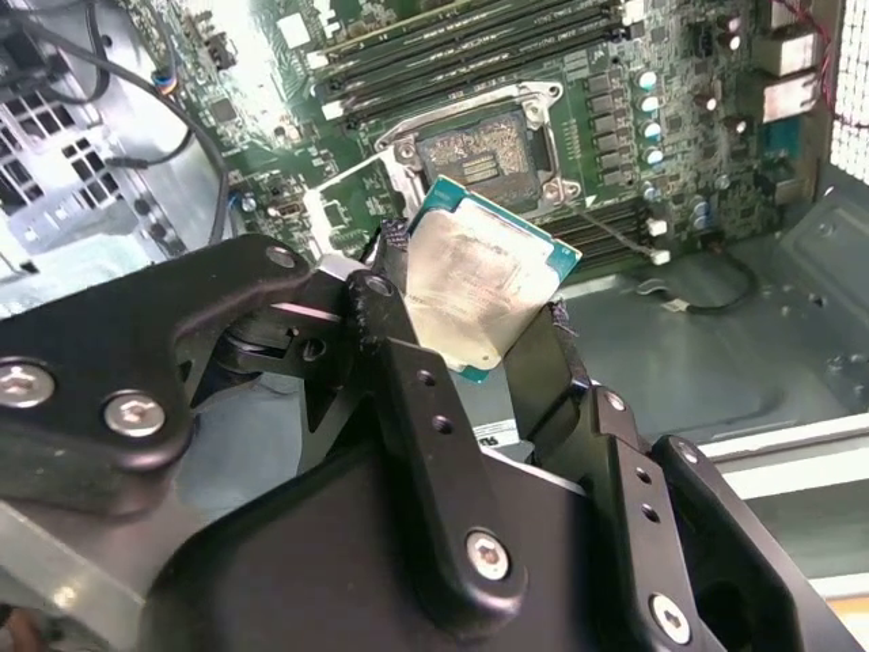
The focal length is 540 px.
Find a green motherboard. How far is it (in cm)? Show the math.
Location: (614, 112)
Opposite edges: (213, 134), (797, 134)
Size in pixels = 797 − 213 = 584 px
Physical size ≈ 30.7 cm
Distance from the camera = focal length × physical size ÷ size in pixels = 540 × 30.7 ÷ 584 = 28.4 cm
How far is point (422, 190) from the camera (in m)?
0.30
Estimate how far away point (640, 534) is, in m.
0.08
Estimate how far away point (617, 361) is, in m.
0.28
